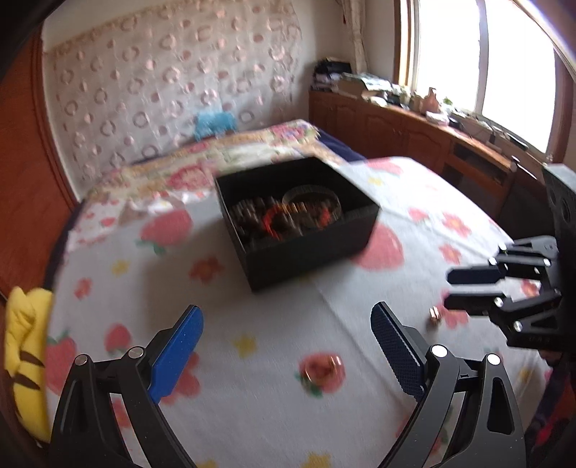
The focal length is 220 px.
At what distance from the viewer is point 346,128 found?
64.07 inches

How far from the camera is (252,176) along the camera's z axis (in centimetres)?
24.3

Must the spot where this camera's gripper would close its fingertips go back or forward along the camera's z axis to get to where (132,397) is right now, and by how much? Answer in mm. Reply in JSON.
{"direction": "back", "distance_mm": 90}

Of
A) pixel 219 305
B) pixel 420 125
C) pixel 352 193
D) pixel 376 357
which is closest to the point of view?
pixel 376 357

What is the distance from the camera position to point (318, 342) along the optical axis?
0.513 ft

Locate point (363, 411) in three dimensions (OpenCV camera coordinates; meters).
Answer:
(0.053, 0.116, 0.115)

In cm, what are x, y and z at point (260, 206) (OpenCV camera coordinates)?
(-3.1, -4.2, 24.4)

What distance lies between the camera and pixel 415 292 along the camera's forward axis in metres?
0.183

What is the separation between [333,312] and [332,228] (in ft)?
0.226

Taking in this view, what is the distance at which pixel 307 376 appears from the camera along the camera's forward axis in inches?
5.40

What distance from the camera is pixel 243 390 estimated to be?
0.425ft

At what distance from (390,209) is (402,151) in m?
1.289

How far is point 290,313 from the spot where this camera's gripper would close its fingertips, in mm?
49

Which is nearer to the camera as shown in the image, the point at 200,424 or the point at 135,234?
the point at 200,424

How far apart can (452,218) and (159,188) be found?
105.0cm

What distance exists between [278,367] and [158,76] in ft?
6.682

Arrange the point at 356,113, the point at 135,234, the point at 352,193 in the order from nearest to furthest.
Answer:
1. the point at 352,193
2. the point at 135,234
3. the point at 356,113

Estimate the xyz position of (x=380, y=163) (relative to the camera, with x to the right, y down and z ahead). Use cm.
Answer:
(17.7, -15.4, 37.6)

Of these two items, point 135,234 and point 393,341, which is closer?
point 393,341

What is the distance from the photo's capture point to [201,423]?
0.355 ft

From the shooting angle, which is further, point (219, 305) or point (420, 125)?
point (420, 125)

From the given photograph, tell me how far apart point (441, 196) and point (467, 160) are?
101.0 cm

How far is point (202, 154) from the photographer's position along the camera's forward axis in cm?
108.3

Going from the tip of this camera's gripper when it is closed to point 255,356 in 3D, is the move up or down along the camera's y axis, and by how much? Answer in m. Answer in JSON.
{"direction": "down", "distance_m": 0.048}

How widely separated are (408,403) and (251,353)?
0.416 feet

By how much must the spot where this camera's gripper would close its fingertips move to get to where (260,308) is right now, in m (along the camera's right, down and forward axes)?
(-0.023, 0.018, 0.047)

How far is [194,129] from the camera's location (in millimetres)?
1640
